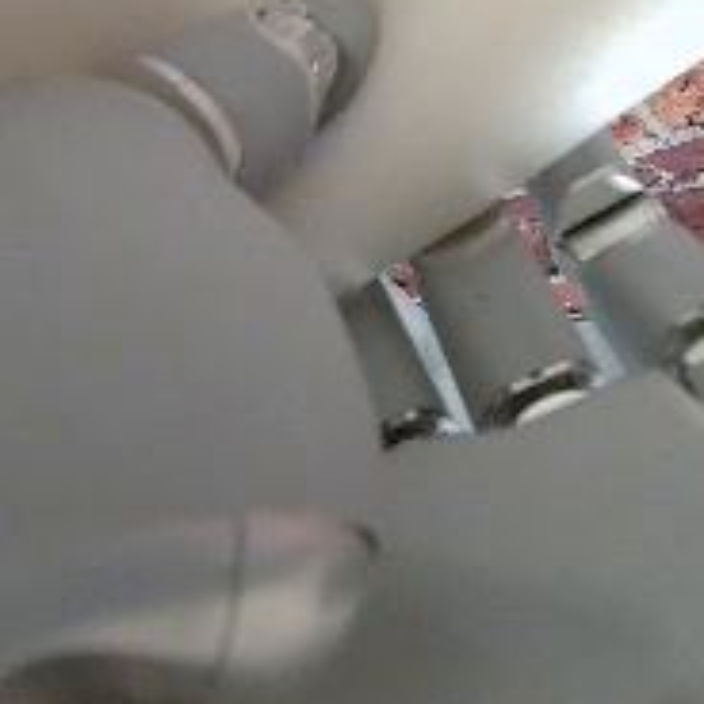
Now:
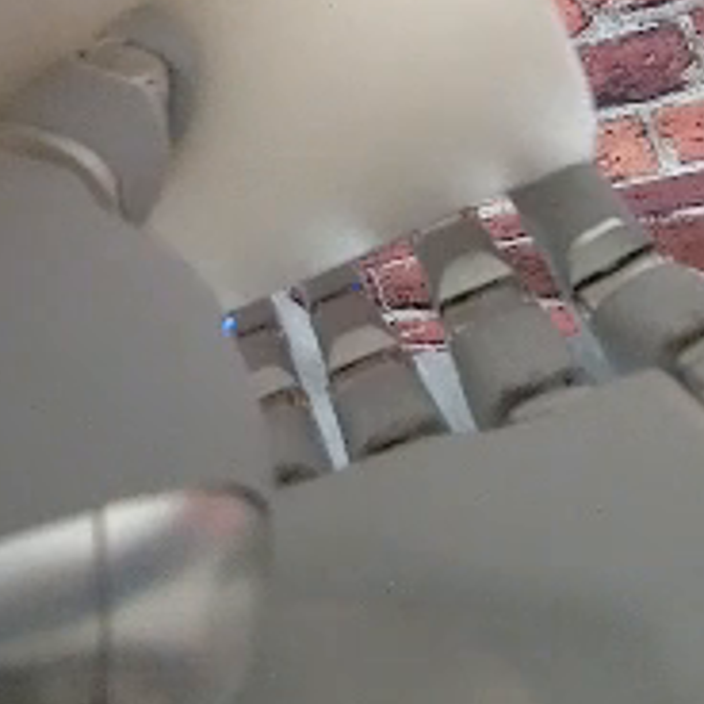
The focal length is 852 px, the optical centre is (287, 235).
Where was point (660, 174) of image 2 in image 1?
out of view
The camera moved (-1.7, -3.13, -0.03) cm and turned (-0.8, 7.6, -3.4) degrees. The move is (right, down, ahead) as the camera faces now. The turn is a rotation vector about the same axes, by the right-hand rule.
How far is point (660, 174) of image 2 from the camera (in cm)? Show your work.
Same point in image 1: out of view, so can't triangulate
Estimated depth ≈ 65.4 cm
